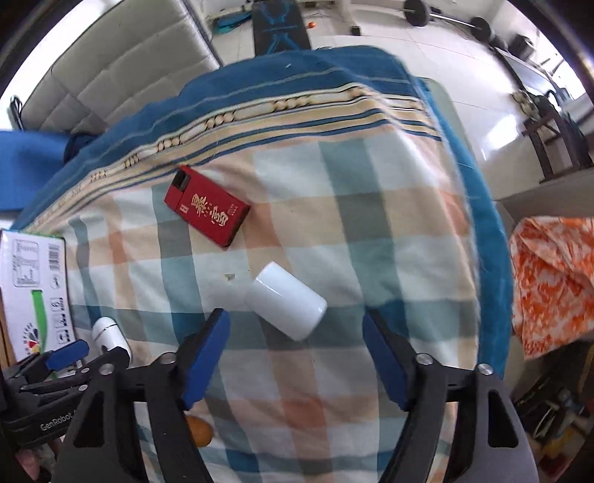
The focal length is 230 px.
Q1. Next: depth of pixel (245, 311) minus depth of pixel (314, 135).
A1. About 2.0 cm.

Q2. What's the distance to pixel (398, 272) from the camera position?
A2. Looks like 13.4 cm.

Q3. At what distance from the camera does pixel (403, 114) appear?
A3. Depth: 12.5 cm.

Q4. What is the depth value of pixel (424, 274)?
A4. Close to 12.9 cm.

